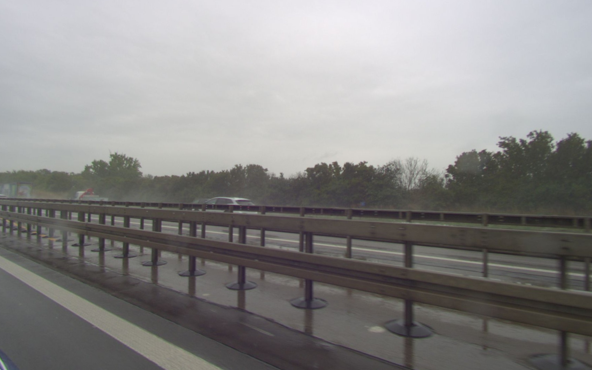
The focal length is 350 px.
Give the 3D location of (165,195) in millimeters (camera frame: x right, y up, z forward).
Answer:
(-19558, -1564, 51241)

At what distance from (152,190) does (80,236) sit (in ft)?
154

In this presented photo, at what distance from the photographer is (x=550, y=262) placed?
3.04m

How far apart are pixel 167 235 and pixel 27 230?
572cm

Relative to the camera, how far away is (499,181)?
26.4 meters

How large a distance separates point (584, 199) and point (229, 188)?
114 ft

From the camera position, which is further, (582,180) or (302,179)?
(302,179)

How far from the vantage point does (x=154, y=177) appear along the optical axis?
5402 cm

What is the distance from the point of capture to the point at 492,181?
26372 mm

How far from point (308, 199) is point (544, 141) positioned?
749 inches

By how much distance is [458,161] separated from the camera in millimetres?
27693

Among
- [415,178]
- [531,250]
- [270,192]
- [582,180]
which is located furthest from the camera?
[270,192]

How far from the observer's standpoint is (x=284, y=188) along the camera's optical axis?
36.2 meters

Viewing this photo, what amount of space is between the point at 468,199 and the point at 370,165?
31.0ft

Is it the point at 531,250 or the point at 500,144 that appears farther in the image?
the point at 500,144

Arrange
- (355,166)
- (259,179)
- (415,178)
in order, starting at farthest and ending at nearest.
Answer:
(259,179) > (355,166) > (415,178)

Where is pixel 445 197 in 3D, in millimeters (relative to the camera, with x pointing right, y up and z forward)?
(11000, -929, 26542)

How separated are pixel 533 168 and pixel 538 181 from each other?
3.16m

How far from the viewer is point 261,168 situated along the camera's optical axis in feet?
142

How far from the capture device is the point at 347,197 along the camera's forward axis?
105 feet

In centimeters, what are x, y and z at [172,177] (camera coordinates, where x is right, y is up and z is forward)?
(-1946, 119, 5402)

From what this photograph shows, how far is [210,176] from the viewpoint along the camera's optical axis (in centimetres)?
4483
